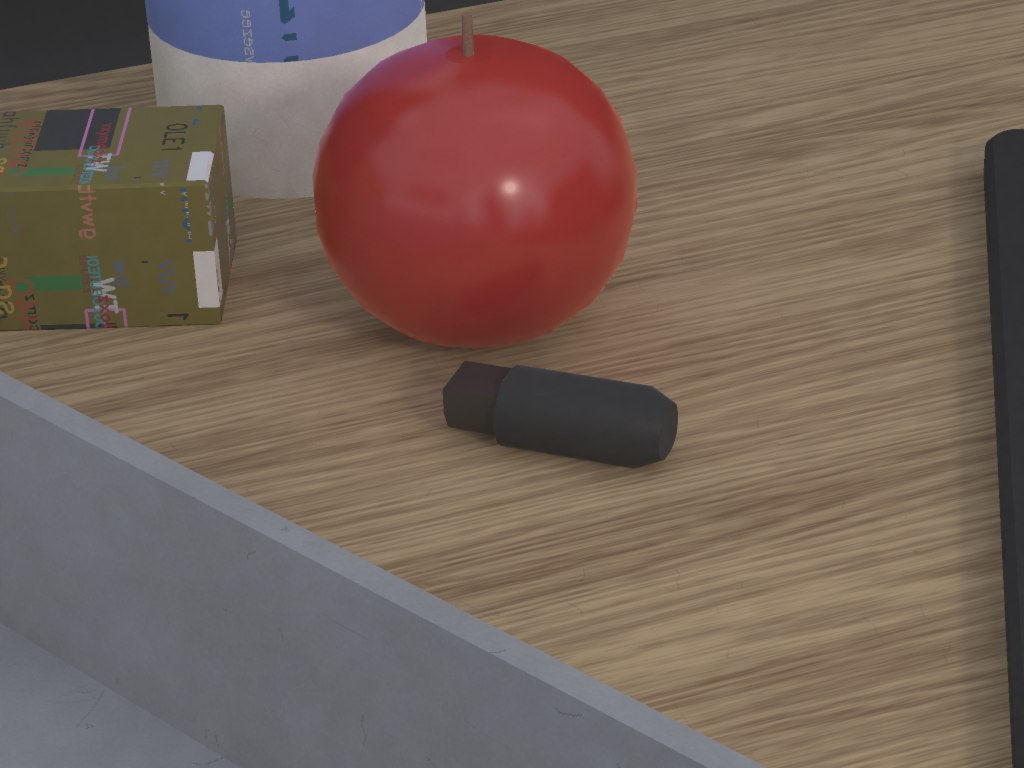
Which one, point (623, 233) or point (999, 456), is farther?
point (623, 233)

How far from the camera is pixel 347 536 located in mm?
616

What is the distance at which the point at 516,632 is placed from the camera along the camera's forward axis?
583 millimetres

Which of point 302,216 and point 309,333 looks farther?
point 302,216

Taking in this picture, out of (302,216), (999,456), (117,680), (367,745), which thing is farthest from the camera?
(302,216)

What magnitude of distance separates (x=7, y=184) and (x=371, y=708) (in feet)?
0.755

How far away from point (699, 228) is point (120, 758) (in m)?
0.253

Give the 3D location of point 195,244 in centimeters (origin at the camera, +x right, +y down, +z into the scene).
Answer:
(-7.7, -3.4, 68.8)

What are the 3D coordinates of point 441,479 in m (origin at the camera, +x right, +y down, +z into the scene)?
(-0.016, 0.022, 0.635)

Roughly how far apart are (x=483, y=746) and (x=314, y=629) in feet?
0.137

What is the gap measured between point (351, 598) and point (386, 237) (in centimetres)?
17.0

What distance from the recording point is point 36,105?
81.6 cm

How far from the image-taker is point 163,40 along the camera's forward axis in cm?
75.3

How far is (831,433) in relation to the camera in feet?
2.119

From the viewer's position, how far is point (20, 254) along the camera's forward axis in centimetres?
68.9

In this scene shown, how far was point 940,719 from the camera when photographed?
553mm

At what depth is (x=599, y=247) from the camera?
65.7 cm
